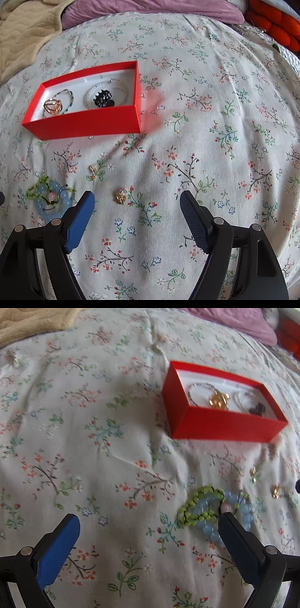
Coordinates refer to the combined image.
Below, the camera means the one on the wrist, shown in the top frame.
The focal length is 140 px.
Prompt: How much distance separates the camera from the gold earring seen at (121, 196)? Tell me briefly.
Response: The depth is 16.0 cm.

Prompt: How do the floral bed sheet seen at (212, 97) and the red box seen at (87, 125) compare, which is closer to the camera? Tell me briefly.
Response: The red box is closest.

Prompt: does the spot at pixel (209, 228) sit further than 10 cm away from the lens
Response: No

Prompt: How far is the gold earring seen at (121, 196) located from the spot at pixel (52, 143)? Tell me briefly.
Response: Estimated: 14.4 cm.

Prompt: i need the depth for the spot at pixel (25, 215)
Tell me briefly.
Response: Close to 14.4 cm.

